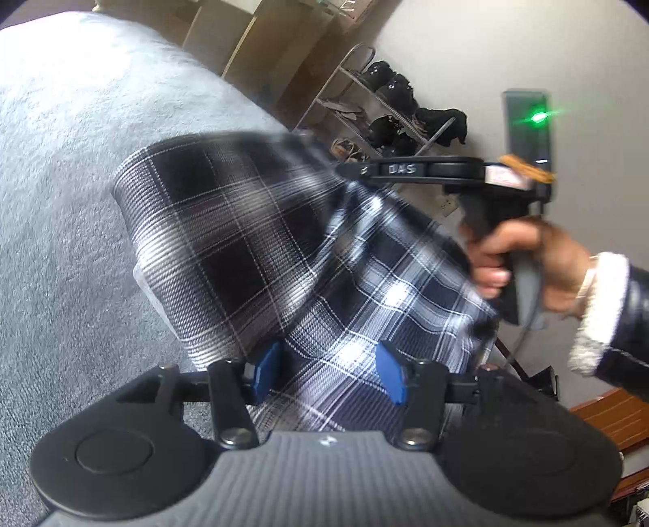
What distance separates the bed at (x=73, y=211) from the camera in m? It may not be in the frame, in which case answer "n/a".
0.16 m
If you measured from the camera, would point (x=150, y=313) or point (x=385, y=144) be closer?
Point (x=150, y=313)
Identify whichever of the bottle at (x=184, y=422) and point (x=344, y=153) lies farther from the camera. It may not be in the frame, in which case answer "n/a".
n/a
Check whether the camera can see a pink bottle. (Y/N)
N
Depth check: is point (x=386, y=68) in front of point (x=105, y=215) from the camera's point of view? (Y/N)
N
